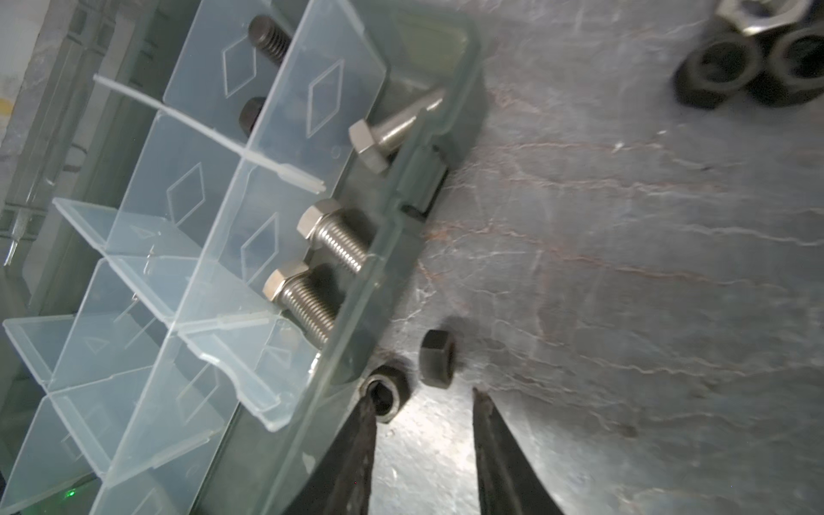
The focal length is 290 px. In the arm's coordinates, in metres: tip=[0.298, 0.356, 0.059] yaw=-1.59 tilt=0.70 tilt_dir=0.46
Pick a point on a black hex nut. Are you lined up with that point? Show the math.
Black hex nut: at (436, 358)
Where the gripper would land if it went straight down: (446, 383)
Gap right in the picture ≈ -0.002 m
Gap up in the picture ≈ 0.010 m
Picture right, in the arm's axes = (cos(yaw), sin(yaw)) = (cos(-1.59), sin(-1.59)) = (-0.019, -1.000)
Picture up, in the arm's axes = (-sin(yaw), cos(yaw)) = (1.000, -0.019)
Move = gap right * picture right + gap up * picture up = -0.002 * (-0.019, -1.000) + 0.010 * (1.000, -0.019) = (0.010, 0.002) m
New position = tip + move = (0.298, 0.356) + (0.010, 0.002) = (0.308, 0.358) m
Length of the move = sqrt(0.010^2 + 0.002^2) = 0.010 m
Lined up (within 0.02 m)? 0.010 < 0.02, so yes
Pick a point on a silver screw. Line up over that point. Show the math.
Silver screw: at (322, 226)
Where the gripper would land if it went straight down: (446, 383)
Gap right in the picture ≈ -0.058 m
Gap up in the picture ≈ 0.066 m
Picture right, in the arm's axes = (cos(yaw), sin(yaw)) = (cos(-1.59), sin(-1.59)) = (-0.019, -1.000)
Picture up, in the arm's axes = (-sin(yaw), cos(yaw)) = (1.000, -0.019)
Move = gap right * picture right + gap up * picture up = -0.058 * (-0.019, -1.000) + 0.066 * (1.000, -0.019) = (0.067, 0.057) m
New position = tip + move = (0.298, 0.356) + (0.067, 0.057) = (0.365, 0.413) m
Length of the move = sqrt(0.067^2 + 0.057^2) = 0.088 m
Already lined up (within 0.02 m)? 0.088 >= 0.02, so no
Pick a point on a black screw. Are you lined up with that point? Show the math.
Black screw: at (270, 40)
Where the gripper would land if it went straight down: (446, 383)
Gap right in the picture ≈ -0.077 m
Gap up in the picture ≈ 0.152 m
Picture right, in the arm's axes = (cos(yaw), sin(yaw)) = (cos(-1.59), sin(-1.59)) = (-0.019, -1.000)
Picture up, in the arm's axes = (-sin(yaw), cos(yaw)) = (1.000, -0.019)
Move = gap right * picture right + gap up * picture up = -0.077 * (-0.019, -1.000) + 0.152 * (1.000, -0.019) = (0.153, 0.074) m
New position = tip + move = (0.298, 0.356) + (0.153, 0.074) = (0.451, 0.430) m
Length of the move = sqrt(0.153^2 + 0.074^2) = 0.170 m
Lined up (within 0.02 m)? 0.170 >= 0.02, so no
